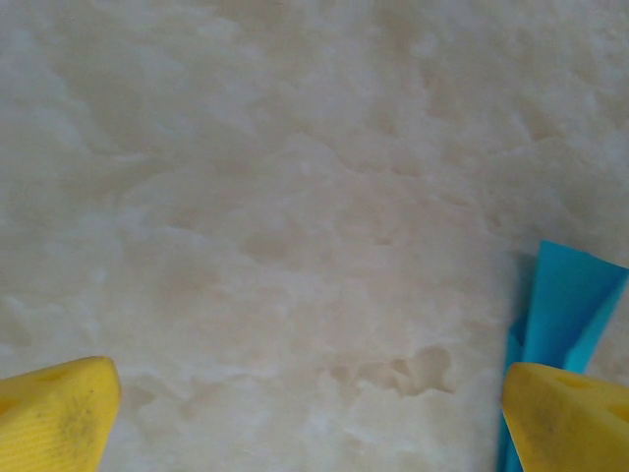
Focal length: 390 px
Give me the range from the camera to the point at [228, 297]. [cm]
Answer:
Looks like 18.8 centimeters.
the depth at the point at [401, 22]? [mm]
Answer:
Its depth is about 248 millimeters.
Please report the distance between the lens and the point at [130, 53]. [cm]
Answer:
It's 18.7 centimeters away.
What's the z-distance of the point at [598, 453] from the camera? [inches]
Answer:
I'd say 2.6 inches.
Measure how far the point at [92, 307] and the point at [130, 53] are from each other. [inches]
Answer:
That's roughly 4.8 inches.
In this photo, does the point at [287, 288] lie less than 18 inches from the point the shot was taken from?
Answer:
Yes.
